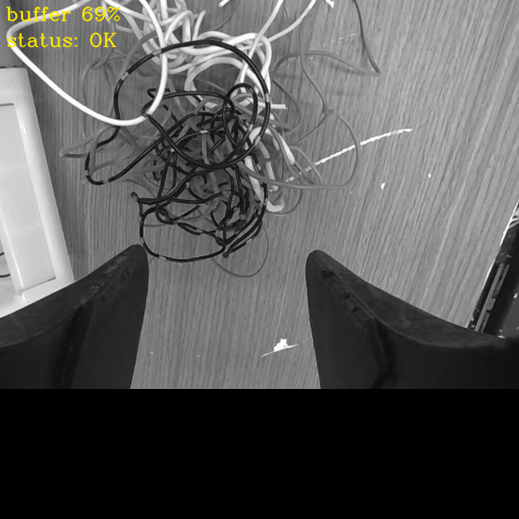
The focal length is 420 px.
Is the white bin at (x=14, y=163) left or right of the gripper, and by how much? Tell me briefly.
10.0 cm left to line up with the white bin at (x=14, y=163).
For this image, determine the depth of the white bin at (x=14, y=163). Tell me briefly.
About 19.8 cm.
